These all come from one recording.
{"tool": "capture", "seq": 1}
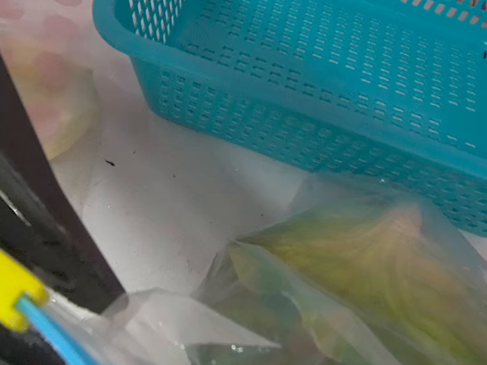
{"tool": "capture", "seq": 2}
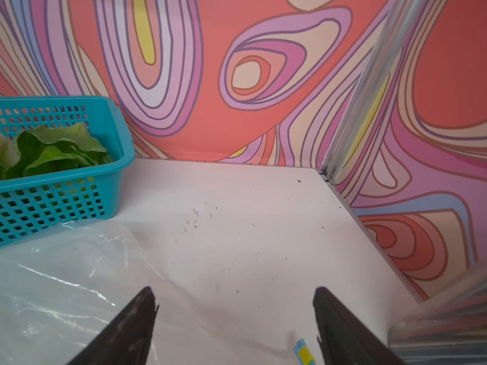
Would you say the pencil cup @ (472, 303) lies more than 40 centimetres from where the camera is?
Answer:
no
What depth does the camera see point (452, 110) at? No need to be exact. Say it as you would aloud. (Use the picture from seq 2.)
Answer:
thirty-two centimetres
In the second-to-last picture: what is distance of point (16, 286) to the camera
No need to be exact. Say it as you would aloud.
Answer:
eight centimetres
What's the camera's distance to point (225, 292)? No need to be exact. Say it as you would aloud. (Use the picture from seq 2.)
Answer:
twenty-six centimetres
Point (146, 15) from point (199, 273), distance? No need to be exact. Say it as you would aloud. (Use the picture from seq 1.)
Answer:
eighteen centimetres
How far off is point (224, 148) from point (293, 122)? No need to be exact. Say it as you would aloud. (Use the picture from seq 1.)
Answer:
eight centimetres
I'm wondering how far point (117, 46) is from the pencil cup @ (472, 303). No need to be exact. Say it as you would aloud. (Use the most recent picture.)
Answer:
fifty-seven centimetres
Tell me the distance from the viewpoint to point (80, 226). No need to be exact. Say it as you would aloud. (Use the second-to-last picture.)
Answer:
ten centimetres
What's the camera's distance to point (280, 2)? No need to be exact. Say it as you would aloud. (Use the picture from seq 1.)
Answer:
forty-four centimetres
